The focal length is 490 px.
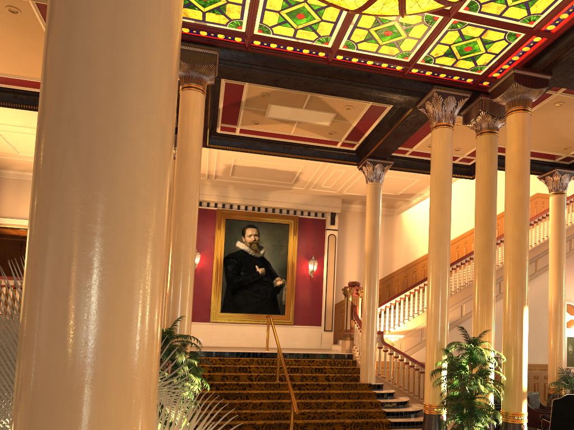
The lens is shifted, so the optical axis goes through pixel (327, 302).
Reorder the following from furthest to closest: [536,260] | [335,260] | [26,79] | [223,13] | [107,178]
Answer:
[335,260] → [536,260] → [26,79] → [223,13] → [107,178]

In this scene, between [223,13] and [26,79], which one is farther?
[26,79]

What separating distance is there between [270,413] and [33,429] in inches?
321

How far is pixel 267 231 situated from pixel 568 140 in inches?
337

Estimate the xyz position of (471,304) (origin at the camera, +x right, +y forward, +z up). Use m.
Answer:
(3.86, 12.86, -0.07)

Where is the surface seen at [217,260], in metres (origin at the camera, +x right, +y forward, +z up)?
(-3.27, 14.71, 1.26)

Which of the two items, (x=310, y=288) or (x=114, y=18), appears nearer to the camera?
(x=114, y=18)

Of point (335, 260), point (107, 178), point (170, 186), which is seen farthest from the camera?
point (335, 260)

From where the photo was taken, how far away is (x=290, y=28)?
266 inches

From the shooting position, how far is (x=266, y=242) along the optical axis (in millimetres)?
15165

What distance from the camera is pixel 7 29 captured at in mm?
7007

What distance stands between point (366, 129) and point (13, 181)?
10.3 metres

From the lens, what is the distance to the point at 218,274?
14.7m

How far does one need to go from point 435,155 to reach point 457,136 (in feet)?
9.27

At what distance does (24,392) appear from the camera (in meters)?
1.18

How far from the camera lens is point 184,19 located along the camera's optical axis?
6.65m

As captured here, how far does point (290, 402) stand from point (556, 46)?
728cm

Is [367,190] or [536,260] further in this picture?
[536,260]

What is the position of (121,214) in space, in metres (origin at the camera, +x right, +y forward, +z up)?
(-0.52, 1.23, 0.22)

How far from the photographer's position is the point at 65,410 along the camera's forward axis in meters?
1.16

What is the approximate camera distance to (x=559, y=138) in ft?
33.4

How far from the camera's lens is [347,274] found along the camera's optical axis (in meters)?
16.0

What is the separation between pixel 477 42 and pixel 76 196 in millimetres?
7275
